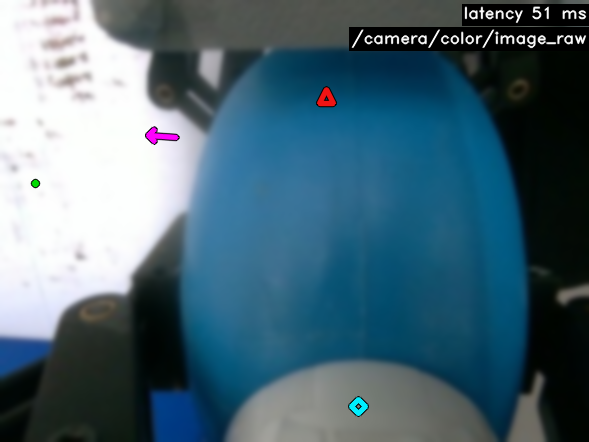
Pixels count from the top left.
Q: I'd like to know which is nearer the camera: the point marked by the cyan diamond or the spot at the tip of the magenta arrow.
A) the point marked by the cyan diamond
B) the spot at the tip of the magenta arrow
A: A)
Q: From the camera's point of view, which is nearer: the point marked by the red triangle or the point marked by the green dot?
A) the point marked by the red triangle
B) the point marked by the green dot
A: A)
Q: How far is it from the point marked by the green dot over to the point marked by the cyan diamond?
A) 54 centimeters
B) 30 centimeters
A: B)
